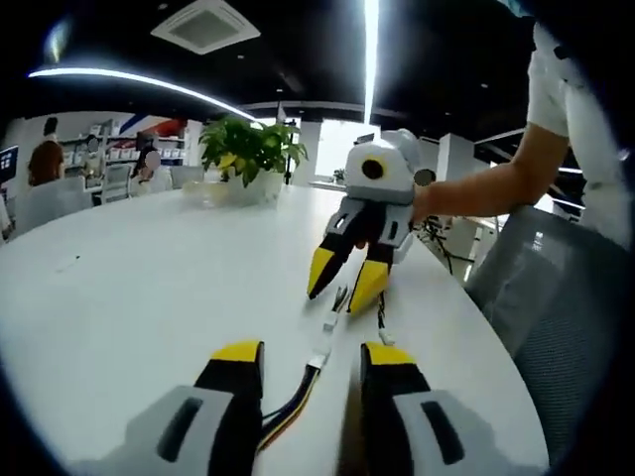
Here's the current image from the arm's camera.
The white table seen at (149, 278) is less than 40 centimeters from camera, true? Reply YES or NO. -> YES
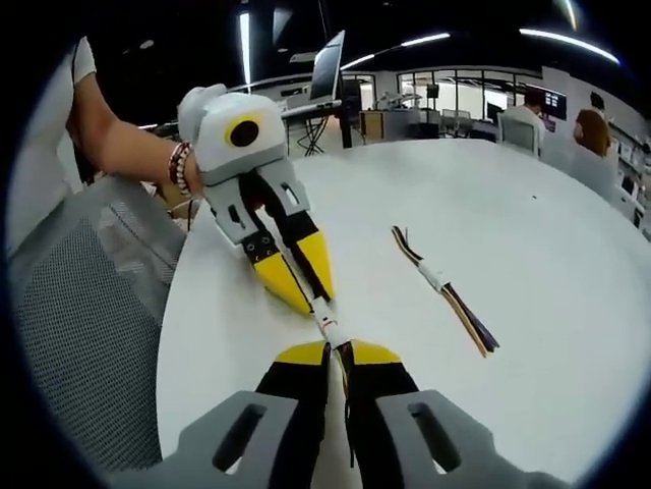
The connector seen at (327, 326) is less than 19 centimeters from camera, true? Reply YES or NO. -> YES
